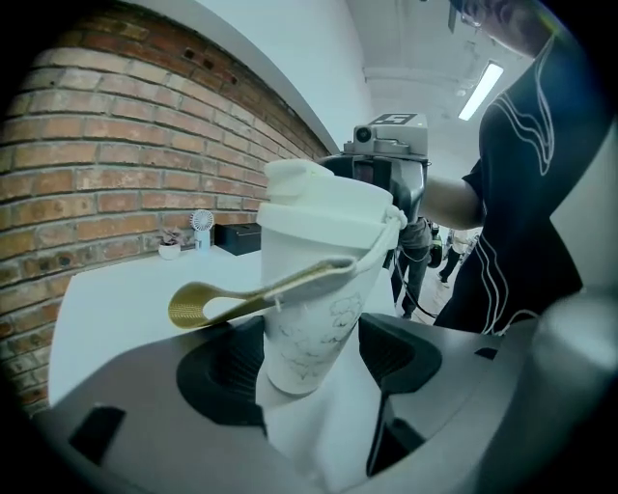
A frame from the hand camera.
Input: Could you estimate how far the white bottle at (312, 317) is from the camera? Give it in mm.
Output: about 63mm
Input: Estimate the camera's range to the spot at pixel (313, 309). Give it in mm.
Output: about 61mm
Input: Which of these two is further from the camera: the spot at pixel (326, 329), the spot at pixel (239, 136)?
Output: the spot at pixel (239, 136)
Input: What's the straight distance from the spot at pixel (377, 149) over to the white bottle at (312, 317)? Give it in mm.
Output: about 171mm
